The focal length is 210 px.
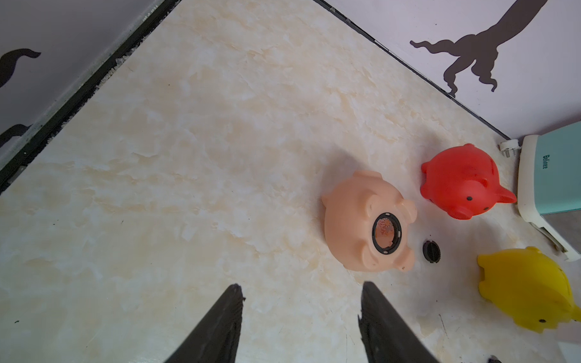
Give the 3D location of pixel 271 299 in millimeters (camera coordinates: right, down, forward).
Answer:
(-23, 138, 275)

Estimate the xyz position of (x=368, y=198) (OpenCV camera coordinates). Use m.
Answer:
(0.086, 0.017, 0.232)

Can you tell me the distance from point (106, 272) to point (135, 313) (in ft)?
0.163

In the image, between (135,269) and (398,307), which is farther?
(398,307)

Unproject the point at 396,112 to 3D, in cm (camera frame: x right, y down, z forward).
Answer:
(22.4, -13.6, 43.7)

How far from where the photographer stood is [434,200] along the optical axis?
1.227ft

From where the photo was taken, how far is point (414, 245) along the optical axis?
1.202 feet

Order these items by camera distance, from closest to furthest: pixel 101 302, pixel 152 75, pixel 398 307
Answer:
pixel 101 302
pixel 152 75
pixel 398 307

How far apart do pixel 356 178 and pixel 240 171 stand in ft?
0.513

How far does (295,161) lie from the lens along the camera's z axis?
1.094 feet

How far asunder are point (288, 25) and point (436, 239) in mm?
466

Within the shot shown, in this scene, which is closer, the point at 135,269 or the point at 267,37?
the point at 135,269

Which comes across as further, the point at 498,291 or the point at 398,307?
the point at 498,291

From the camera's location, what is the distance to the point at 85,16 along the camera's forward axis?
274 mm

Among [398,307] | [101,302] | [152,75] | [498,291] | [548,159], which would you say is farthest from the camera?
[548,159]

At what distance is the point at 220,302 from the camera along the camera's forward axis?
8.4 cm

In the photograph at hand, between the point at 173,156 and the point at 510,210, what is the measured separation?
0.699 metres

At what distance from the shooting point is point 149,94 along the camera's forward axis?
28.9 cm

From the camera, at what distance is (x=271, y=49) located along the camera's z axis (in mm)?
373

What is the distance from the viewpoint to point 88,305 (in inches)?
8.80

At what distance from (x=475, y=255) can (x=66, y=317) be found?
60.4 centimetres

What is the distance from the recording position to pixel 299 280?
29.2cm

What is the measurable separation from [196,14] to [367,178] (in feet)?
1.167
